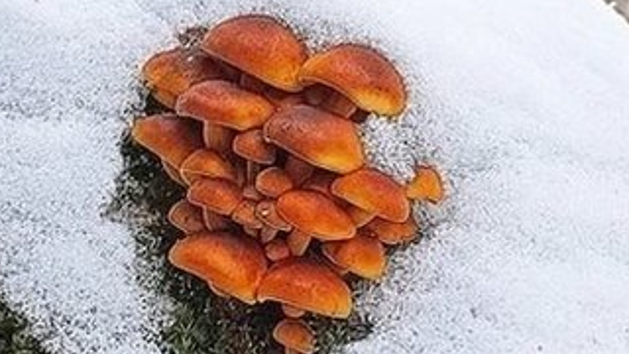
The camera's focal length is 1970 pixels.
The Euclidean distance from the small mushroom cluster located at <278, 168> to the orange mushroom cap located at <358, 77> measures 46 millimeters.
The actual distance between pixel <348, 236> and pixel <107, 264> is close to 93 millimeters.
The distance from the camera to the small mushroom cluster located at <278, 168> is 748 millimeters.
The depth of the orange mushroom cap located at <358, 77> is 746 millimeters.
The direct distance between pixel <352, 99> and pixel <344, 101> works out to 14 millimeters.
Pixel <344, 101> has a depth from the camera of 765 millimeters.
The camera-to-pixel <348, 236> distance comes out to 736 millimeters.
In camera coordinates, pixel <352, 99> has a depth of 752 millimeters.
